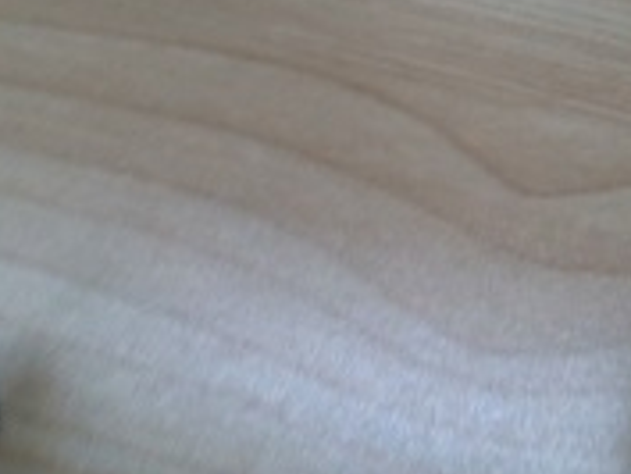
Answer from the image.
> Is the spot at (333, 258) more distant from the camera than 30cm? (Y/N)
N
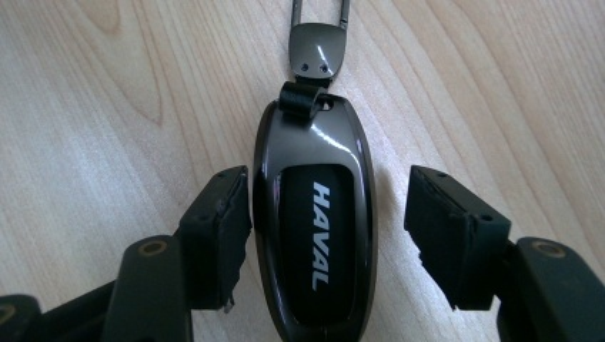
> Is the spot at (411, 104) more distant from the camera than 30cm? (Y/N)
N
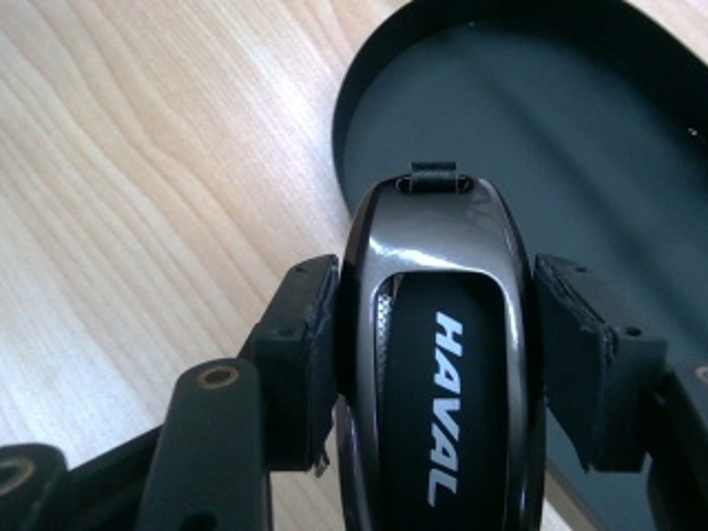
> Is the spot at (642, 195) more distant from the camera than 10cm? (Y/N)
Y
